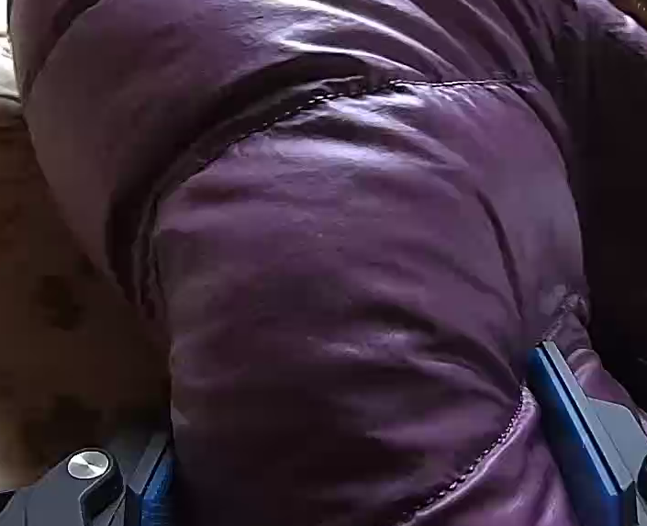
[request] Can you tell how far the spot at pixel 594,479 is from the camera? Roughly is fine. Reply in plain English.
[reply] It's roughly 3 in from the lens.
[request] does the spot at pixel 36,114 sit further than 7 in away from the lens
[reply] no
[request] Next: the spot at pixel 246,401 or the spot at pixel 597,150, which is closer to the camera? Reply in plain English.
[reply] That's the spot at pixel 246,401.
[request] Where along the depth axis is the spot at pixel 209,522, counting from the camera? Roughly is fine. Reply in plain English.
[reply] It's 3 in away.
[request] Quick one: depth of the spot at pixel 189,58? Roughly is fine. Reply in plain English.
[reply] Estimated at 4 in.
[request] From the camera, how far is the spot at pixel 194,329? Roughly is fine. Reply in plain English.
[reply] About 3 in.
